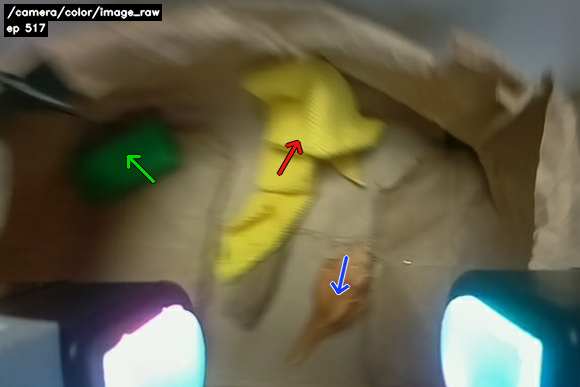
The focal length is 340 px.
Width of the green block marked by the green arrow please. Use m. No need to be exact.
0.03
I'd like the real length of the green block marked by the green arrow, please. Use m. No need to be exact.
0.07
